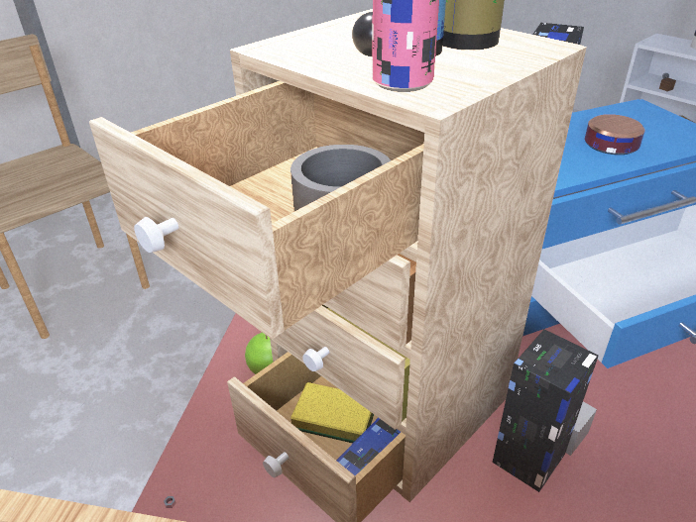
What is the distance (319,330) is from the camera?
2.276 feet

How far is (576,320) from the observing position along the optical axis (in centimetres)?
83.4

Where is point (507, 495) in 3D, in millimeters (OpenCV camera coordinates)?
(208, 307, 759)

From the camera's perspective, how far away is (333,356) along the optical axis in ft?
2.291

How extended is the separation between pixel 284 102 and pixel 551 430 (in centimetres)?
48.8

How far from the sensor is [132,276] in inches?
90.55

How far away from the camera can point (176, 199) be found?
443 millimetres

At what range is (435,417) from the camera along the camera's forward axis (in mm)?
697

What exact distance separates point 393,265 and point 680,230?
76.1cm

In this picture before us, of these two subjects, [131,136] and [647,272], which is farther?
[647,272]

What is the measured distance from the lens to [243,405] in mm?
762

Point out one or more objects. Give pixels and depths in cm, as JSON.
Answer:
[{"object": "sponge", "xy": [330, 414], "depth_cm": 81.8}, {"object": "can", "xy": [614, 134], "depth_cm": 89.6}, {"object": "box", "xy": [542, 407], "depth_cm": 68.4}]

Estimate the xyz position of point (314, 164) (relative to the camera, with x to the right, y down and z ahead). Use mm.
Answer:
(-33, -94, 578)

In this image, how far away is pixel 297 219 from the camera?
15.98 inches

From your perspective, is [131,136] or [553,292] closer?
[131,136]

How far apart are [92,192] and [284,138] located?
1.480 m

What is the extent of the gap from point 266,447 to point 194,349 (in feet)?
4.161
